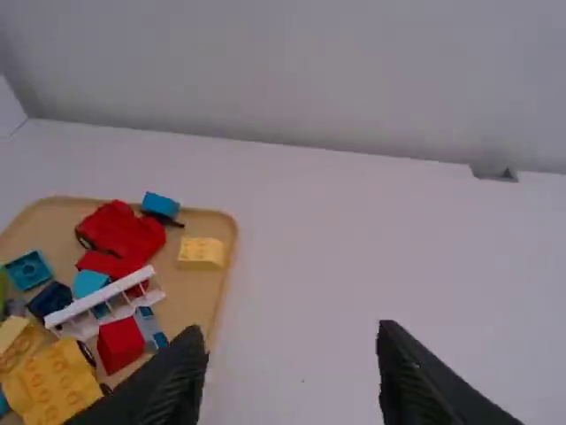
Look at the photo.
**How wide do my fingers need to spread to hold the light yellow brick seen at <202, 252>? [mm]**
Around 34 mm, I'd say.

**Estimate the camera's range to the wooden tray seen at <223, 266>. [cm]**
Its depth is about 38.5 cm.

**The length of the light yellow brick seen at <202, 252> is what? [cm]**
About 4.9 cm, I think.

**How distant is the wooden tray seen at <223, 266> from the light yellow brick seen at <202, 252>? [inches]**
It's about 1.1 in.

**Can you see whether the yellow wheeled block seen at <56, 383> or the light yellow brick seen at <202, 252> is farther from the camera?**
That's the light yellow brick.

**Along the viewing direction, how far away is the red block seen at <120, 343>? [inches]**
The camera is 11.7 in from the red block seen at <120, 343>.

